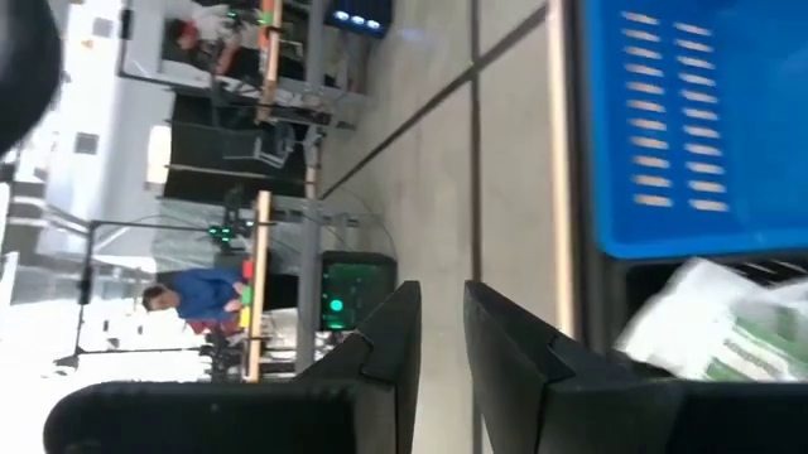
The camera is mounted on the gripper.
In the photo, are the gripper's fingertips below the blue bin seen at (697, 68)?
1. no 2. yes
2.
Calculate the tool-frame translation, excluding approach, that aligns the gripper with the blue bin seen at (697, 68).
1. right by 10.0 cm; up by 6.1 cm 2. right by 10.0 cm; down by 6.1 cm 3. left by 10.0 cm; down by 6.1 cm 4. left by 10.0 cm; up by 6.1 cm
1.
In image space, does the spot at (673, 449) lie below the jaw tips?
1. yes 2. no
1.
